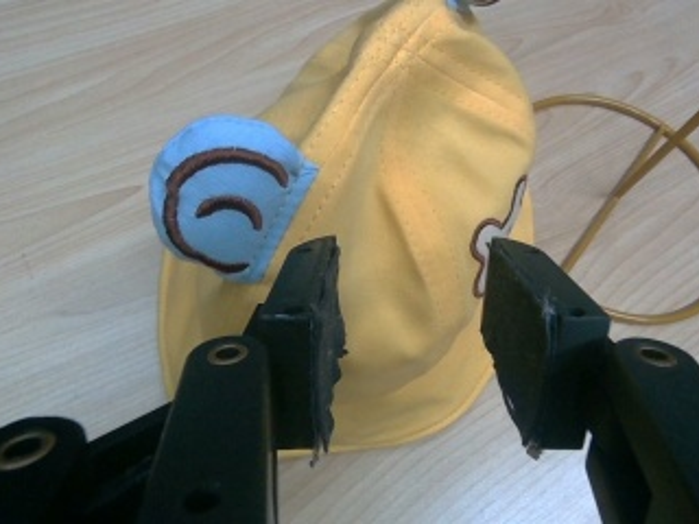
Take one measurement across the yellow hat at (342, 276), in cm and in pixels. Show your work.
Real span ≈ 17.8 cm
Edge pixels: (342, 31), (342, 448)
Span in the image = 448 - 31 = 417 px
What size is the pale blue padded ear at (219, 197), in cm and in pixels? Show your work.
Real span ≈ 4.1 cm
Edge pixels: (188, 258), (260, 121)
Span in the image = √((260 - 188)² + (258 - 121)²) = 155 px
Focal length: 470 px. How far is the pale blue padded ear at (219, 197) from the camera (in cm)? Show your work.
Depth = focal length × real span / span in the image = 470 × 4.1 / 155 = 12.4 cm
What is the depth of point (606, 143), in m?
0.309
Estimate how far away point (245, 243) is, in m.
0.128
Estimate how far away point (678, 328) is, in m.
0.258
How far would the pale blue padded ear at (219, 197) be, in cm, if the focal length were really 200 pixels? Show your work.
Depth = focal length × real span / span in the image = 200 × 4.1 / 155 = 5.3 cm
